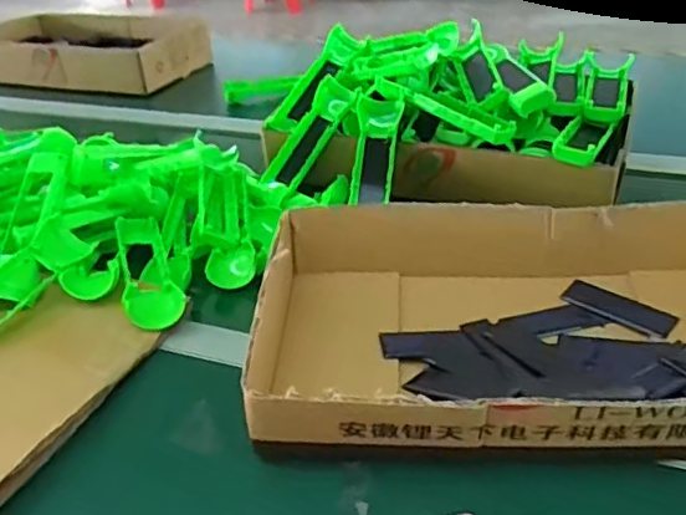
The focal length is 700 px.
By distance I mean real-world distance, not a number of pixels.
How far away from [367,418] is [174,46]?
3.187 feet

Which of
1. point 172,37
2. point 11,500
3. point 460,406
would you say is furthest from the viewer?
point 172,37

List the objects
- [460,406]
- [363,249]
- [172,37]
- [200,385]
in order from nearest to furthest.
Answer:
[460,406] < [200,385] < [363,249] < [172,37]

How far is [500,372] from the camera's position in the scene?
547 mm

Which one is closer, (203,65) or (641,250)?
(641,250)

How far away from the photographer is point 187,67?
1.289 metres

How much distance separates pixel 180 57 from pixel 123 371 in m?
0.826

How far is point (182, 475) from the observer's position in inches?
19.81

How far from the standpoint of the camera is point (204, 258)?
0.713 meters

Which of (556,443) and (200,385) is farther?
(200,385)

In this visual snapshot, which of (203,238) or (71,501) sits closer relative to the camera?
(71,501)

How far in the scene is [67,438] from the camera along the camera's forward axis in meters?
0.526

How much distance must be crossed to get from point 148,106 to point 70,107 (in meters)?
0.164

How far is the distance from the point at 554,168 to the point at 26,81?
3.267 ft

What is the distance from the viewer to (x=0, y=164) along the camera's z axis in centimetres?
73.3

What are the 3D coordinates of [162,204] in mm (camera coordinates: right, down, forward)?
(-199, -58, 769)

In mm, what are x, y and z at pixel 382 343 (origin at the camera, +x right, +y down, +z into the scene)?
(32, 71, 570)

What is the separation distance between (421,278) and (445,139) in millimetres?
196

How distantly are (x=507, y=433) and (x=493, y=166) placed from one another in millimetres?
370

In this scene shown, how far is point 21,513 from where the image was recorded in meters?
0.489

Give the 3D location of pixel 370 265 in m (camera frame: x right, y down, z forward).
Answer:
(0.026, 0.007, 0.645)

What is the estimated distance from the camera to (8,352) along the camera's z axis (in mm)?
603

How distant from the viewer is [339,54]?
35.43 inches
